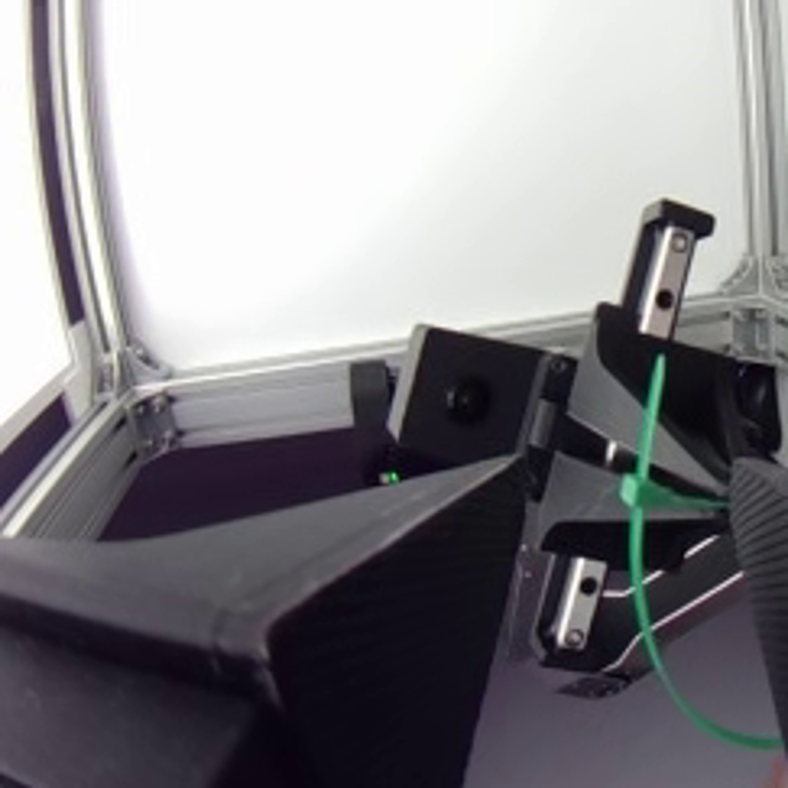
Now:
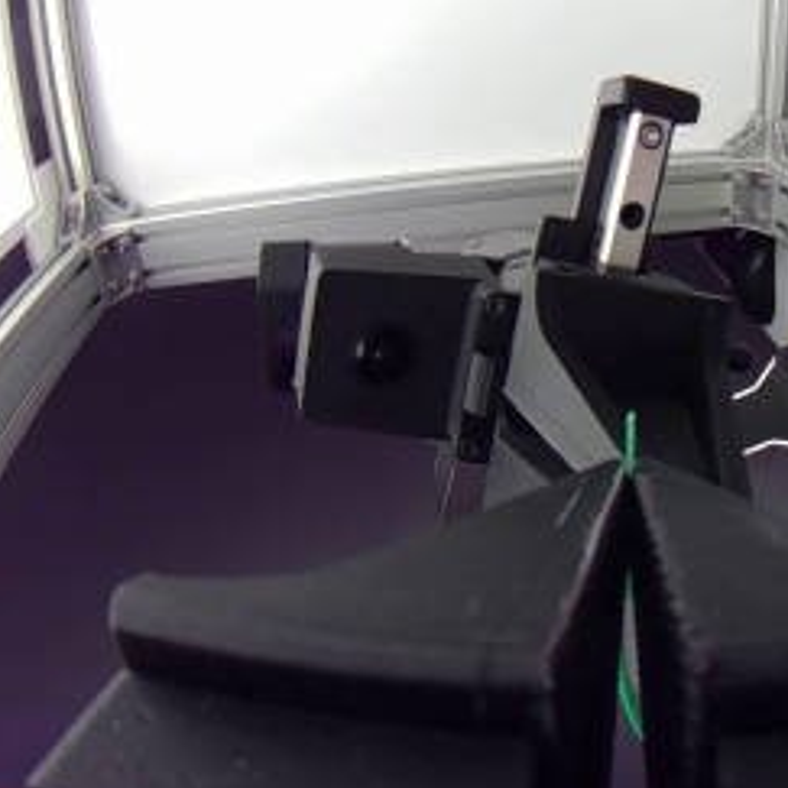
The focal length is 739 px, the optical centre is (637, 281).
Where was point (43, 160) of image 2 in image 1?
[78, 320]
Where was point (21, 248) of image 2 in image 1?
[59, 403]
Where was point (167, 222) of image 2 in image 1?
[198, 383]
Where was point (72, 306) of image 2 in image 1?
[113, 461]
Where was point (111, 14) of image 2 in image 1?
[139, 182]
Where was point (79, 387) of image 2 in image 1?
hidden
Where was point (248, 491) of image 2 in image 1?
hidden
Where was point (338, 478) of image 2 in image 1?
hidden
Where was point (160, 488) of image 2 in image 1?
hidden
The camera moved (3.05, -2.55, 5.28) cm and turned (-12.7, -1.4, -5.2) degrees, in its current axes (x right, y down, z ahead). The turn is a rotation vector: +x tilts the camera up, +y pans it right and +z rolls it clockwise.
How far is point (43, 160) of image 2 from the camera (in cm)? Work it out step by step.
Match in image 1: (78, 320)
Lens distortion: too large to triangulate
Estimated depth ≈ 55.1 cm
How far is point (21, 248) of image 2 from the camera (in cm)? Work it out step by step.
Match in image 1: (59, 403)
Lens distortion: too large to triangulate
Estimated depth ≈ 52.5 cm
